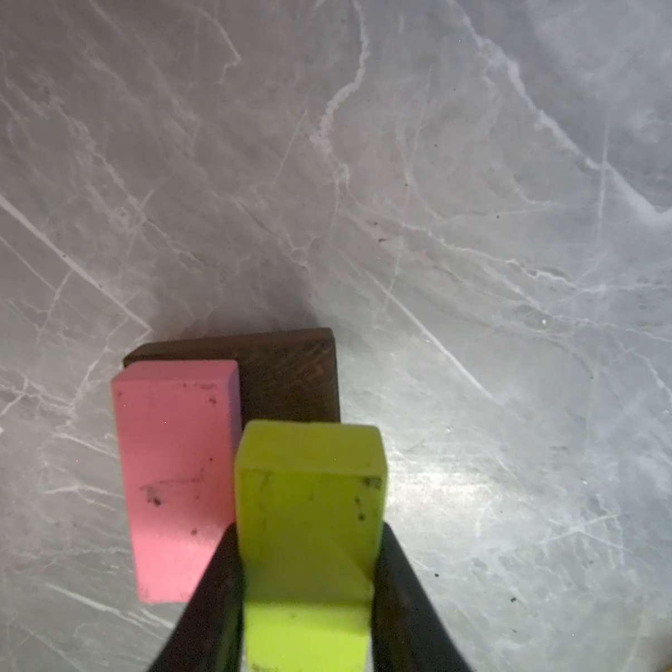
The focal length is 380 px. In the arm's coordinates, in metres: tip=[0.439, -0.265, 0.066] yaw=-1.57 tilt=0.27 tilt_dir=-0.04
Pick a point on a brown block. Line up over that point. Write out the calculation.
Brown block: pixel (289, 373)
Going straight down, the gripper lands at: (304, 548)
Gap right in the image ~ -0.004 m
Gap up in the image ~ 0.036 m
Image right, in the arm's axes = (cos(yaw), sin(yaw)) = (cos(-1.57), sin(-1.57)) = (0.001, -1.000)
Image up, in the arm's axes = (-sin(yaw), cos(yaw)) = (1.000, 0.001)
Move = gap right * image right + gap up * image up = -0.004 * (0.001, -1.000) + 0.036 * (1.000, 0.001) = (0.036, 0.004) m
Target = tip + move = (0.439, -0.265) + (0.036, 0.004) = (0.475, -0.261) m
Distance to move = sqrt(0.036**2 + 0.004**2) = 0.036 m
Already lined up (within 0.02 m)? 0.036 >= 0.02, so no
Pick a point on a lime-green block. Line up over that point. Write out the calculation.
Lime-green block: pixel (311, 511)
Going straight down, the gripper lands at: (304, 548)
Gap right in the image ~ 0.001 m
Gap up in the image ~ 0.021 m
Image right, in the arm's axes = (cos(yaw), sin(yaw)) = (cos(-1.57), sin(-1.57)) = (0.001, -1.000)
Image up, in the arm's axes = (-sin(yaw), cos(yaw)) = (1.000, 0.001)
Move = gap right * image right + gap up * image up = 0.001 * (0.001, -1.000) + 0.021 * (1.000, 0.001) = (0.021, -0.001) m
Target = tip + move = (0.439, -0.265) + (0.021, -0.001) = (0.460, -0.266) m
Distance to move = sqrt(0.021**2 + (-0.001)**2) = 0.021 m
Already lined up (within 0.02 m)? 0.021 >= 0.02, so no
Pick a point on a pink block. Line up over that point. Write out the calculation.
Pink block: pixel (176, 476)
Going straight down, the gripper lands at: (304, 548)
Gap right in the image ~ -0.033 m
Gap up in the image ~ 0.015 m
Image right, in the arm's axes = (cos(yaw), sin(yaw)) = (cos(-1.57), sin(-1.57)) = (0.001, -1.000)
Image up, in the arm's axes = (-sin(yaw), cos(yaw)) = (1.000, 0.001)
Move = gap right * image right + gap up * image up = -0.033 * (0.001, -1.000) + 0.015 * (1.000, 0.001) = (0.015, 0.033) m
Target = tip + move = (0.439, -0.265) + (0.015, 0.033) = (0.454, -0.232) m
Distance to move = sqrt(0.015**2 + 0.033**2) = 0.036 m
Already lined up (within 0.02 m)? 0.036 >= 0.02, so no
